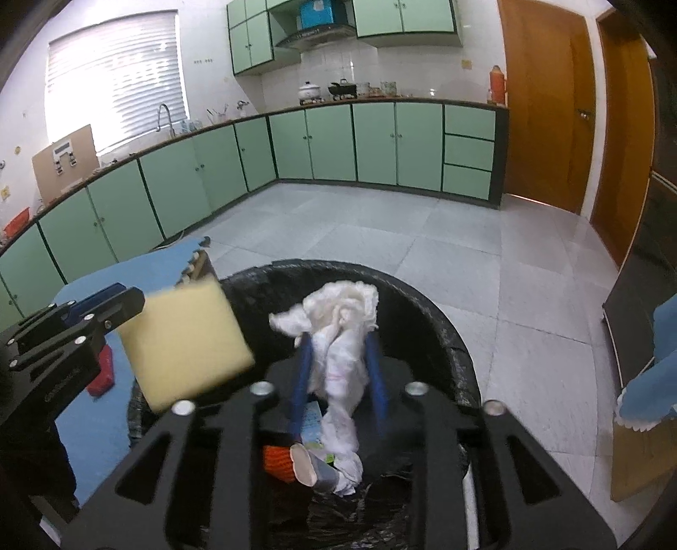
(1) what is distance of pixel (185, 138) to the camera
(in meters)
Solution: 1.39
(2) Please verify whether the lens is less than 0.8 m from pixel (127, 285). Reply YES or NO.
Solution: YES
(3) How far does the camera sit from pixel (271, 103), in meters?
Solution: 2.33
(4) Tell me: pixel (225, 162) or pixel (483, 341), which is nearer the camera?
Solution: pixel (483, 341)
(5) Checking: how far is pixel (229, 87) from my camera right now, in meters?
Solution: 1.92
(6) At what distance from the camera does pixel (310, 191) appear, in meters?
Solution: 2.05
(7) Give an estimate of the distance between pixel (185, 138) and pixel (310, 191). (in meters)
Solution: 1.11
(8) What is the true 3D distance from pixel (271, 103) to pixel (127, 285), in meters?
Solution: 2.80
